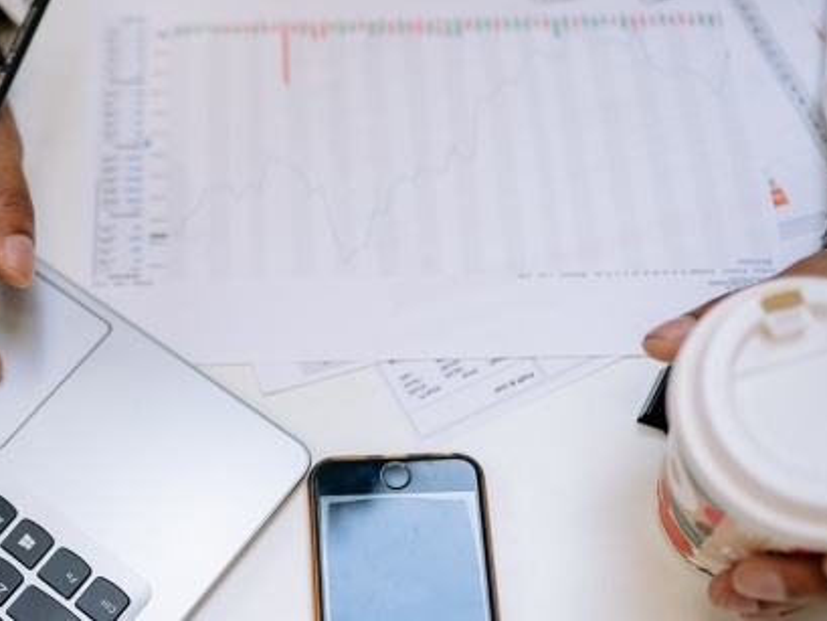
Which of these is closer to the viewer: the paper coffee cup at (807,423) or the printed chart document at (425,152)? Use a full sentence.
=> Between the paper coffee cup at (807,423) and the printed chart document at (425,152), the lens is nearest to the paper coffee cup.
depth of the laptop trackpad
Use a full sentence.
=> The camera is separated from the laptop trackpad by 26.3 inches.
